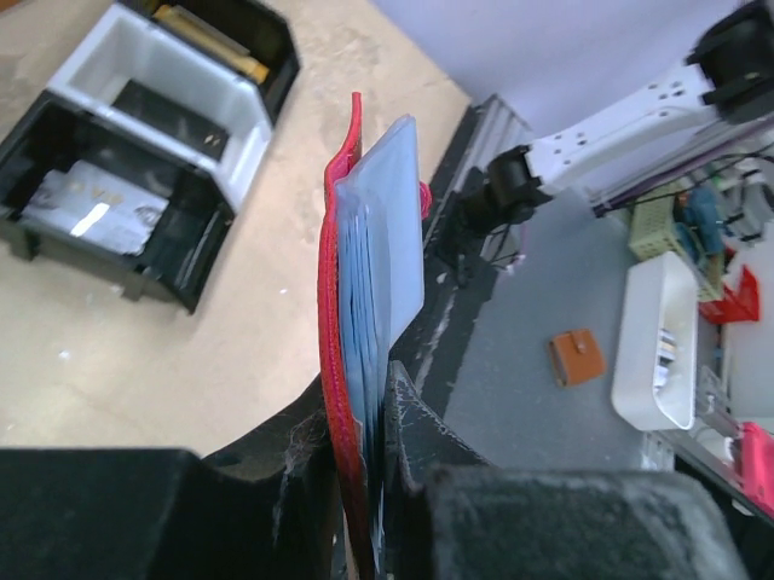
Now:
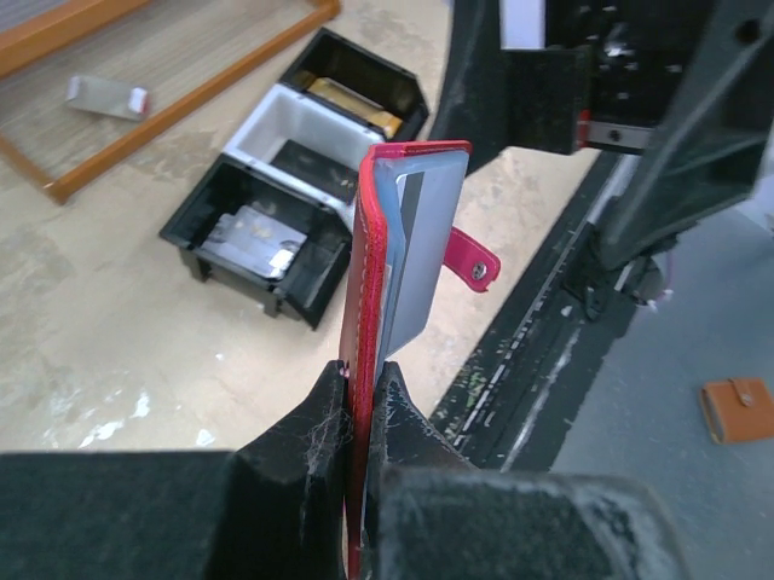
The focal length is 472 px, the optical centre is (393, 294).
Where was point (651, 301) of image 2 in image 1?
[509, 266]
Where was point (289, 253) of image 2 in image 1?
[147, 222]
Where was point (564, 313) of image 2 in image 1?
[439, 280]
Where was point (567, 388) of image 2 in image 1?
[447, 352]
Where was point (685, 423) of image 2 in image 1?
[539, 373]
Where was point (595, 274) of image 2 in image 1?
[464, 242]
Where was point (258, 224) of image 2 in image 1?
[101, 185]
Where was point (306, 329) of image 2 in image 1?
[177, 312]
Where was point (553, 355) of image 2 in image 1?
[433, 322]
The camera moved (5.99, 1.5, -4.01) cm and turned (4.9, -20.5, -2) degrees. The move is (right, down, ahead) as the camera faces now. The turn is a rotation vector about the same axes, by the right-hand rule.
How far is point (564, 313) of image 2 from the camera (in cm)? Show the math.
Same point in image 1: (439, 280)
Lens distortion: small
With the camera's turn undone = (439, 280) rotated by (-4.9, 20.5, 2) degrees = (624, 327)
Parallax in x = 624 − 564 = 60 px
Pixels from centre = 624 − 393 = 231 px
Depth = (focal length × move right − pixels from centre × move ahead) / parallax = (472 × 5.99 − 231 × (-4.01)) / 60 = (2827.28 − (-926.31)) / 60 = 3753.59 / 60 = 62.6 cm
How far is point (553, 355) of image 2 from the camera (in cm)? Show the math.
Same point in image 1: (433, 322)
Lens distortion: small
With the camera's turn undone = (433, 322) rotated by (-4.9, 20.5, 2) degrees = (616, 373)
Parallax in x = 616 − 553 = 63 px
Pixels from centre = 616 − 393 = 223 px
Depth = (focal length × move right − pixels from centre × move ahead) / parallax = (472 × 5.99 − 223 × (-4.01)) / 63 = (2827.28 − (-894.23)) / 63 = 3721.51 / 63 = 59.1 cm
